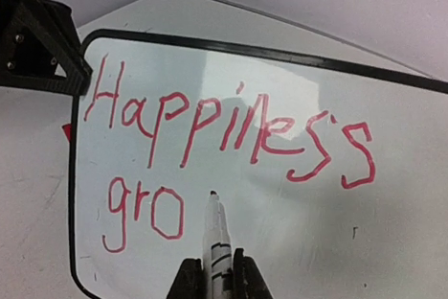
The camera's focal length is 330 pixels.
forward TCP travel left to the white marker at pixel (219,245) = 7 mm
